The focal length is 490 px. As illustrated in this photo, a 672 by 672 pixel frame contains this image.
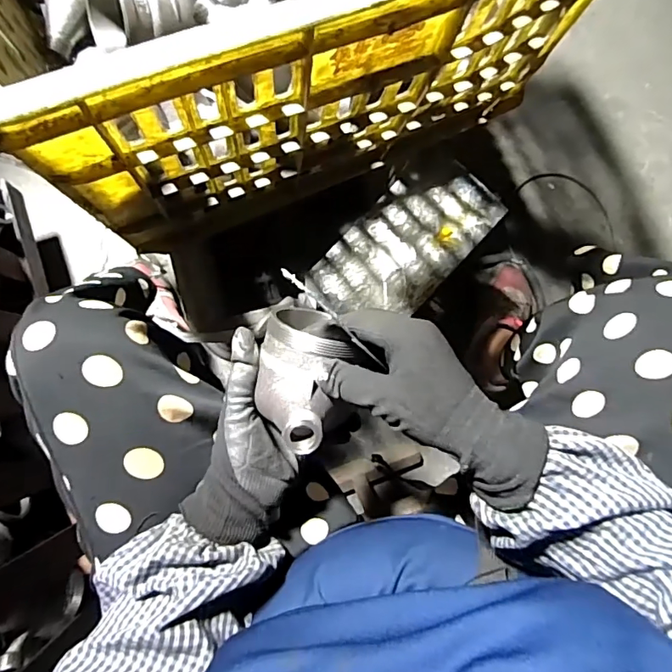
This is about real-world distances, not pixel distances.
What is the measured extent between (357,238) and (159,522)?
1.181ft

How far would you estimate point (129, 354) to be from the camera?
0.371m

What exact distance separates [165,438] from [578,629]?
291 millimetres

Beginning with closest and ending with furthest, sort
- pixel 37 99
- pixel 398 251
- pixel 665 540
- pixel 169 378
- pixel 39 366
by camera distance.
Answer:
pixel 37 99
pixel 665 540
pixel 39 366
pixel 169 378
pixel 398 251

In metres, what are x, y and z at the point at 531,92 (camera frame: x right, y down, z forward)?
(0.355, -0.444, 0.901)

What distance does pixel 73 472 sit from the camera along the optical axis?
0.357 meters

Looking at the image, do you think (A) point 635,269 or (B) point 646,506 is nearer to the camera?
(B) point 646,506

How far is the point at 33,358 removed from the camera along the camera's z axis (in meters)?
0.347

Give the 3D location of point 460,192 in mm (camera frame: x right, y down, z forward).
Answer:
(147, -172, 585)

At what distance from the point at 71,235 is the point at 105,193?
51.7cm

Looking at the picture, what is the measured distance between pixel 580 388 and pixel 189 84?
394mm

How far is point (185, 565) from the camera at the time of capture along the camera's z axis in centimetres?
32.8

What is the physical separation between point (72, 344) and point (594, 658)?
367 mm

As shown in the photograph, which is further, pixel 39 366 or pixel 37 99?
pixel 39 366

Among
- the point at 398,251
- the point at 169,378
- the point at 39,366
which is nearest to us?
the point at 39,366

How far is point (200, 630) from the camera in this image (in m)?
0.311

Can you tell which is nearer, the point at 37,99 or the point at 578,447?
the point at 37,99

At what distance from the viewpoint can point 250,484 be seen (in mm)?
363

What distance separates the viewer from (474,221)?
1.915 ft

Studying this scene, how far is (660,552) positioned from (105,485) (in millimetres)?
367

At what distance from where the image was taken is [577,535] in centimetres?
30.2

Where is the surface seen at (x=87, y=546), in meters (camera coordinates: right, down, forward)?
(-0.193, 0.163, 0.371)

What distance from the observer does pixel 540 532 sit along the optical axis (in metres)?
0.297
